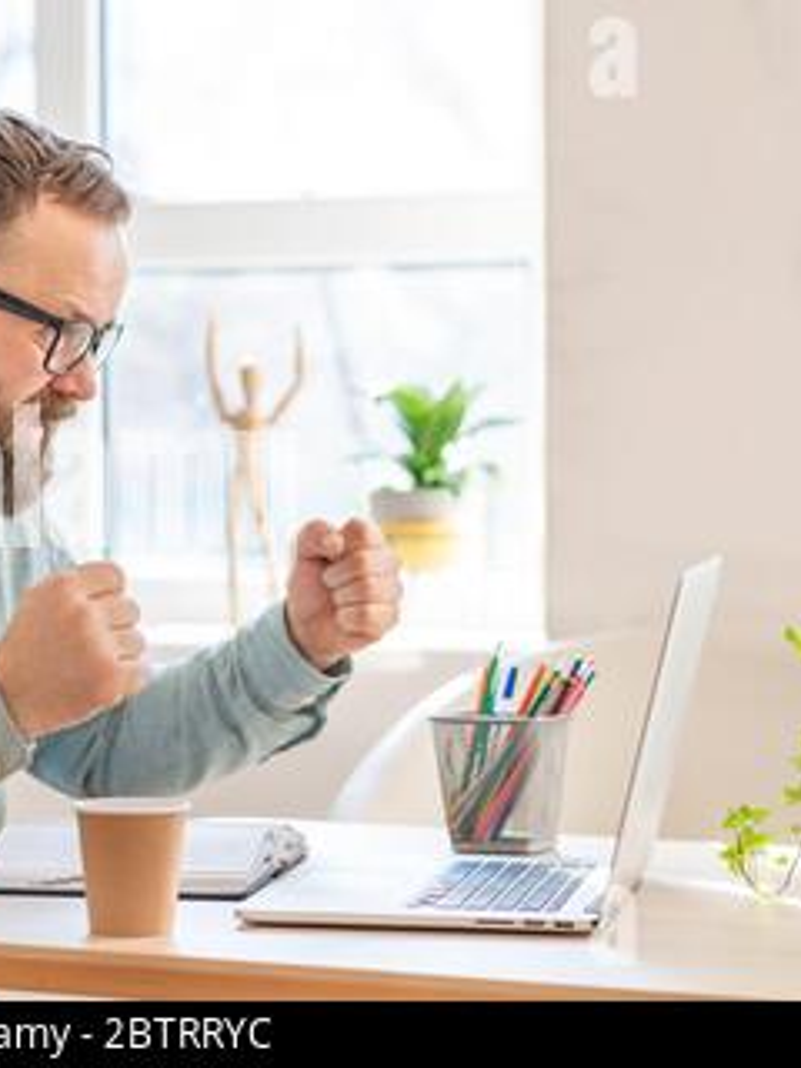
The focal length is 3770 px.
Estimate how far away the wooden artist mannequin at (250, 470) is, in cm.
443.5
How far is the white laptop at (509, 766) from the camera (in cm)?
254.9
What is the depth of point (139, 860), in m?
2.424
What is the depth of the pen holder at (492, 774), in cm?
275.7
